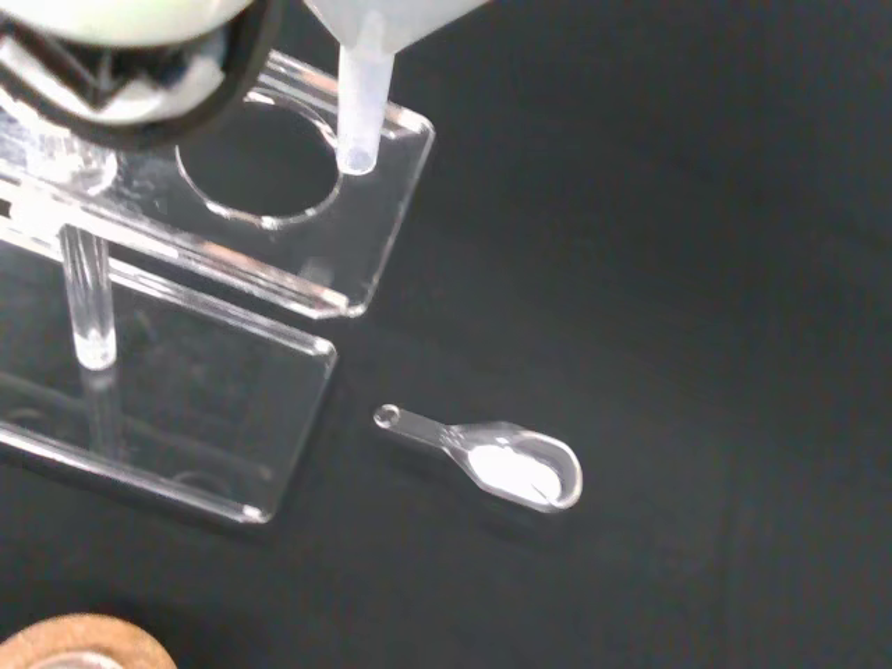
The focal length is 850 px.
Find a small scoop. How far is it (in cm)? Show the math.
Location: (524, 467)
Edges: (375, 413), (581, 487)
Size in pixels = sqrt((581 - 375)^2 + (487 - 413)^2) = 219 px
Physical size: about 10.8 cm
Depth = focal length * physical size / size in pixels = 850 * 10.8 / 219 = 41.9 cm
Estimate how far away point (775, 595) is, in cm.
44.1
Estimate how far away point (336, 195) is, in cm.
23.9
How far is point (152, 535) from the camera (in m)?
0.361
